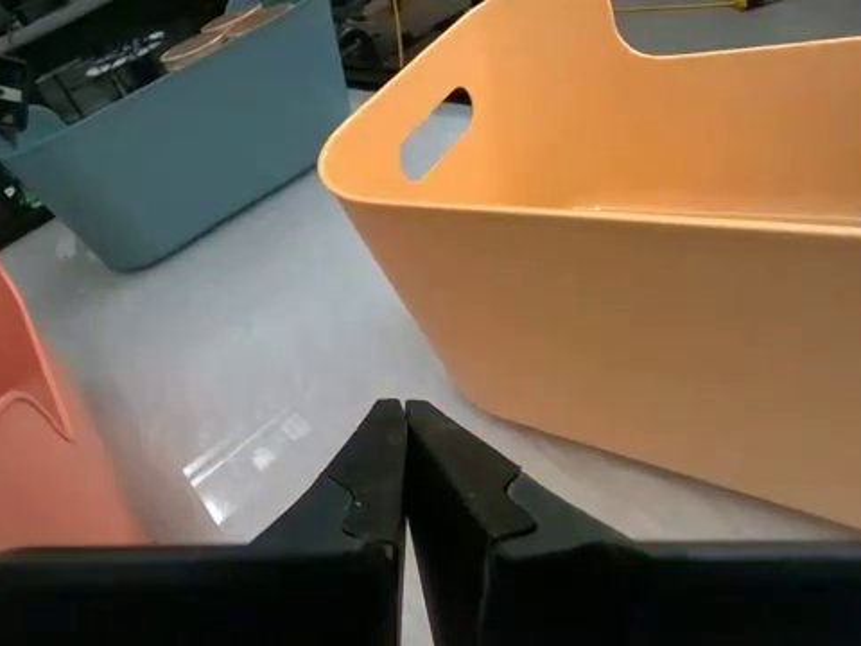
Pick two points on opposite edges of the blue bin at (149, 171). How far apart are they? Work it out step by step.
Actual size ≈ 23.7 cm
Edge pixels: (45, 203), (346, 85)
Size in pixels = √((346 − 45)² + (203 − 85)²) = 323 px
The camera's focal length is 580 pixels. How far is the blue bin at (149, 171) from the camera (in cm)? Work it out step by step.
Depth = focal length × actual size / size in pixels = 580 × 23.7 / 323 = 42.6 cm
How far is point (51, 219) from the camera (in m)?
0.647
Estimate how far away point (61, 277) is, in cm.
51.9
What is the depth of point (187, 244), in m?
0.470
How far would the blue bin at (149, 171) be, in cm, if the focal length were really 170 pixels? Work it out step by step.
Depth = focal length × actual size / size in pixels = 170 × 23.7 / 323 = 12.5 cm
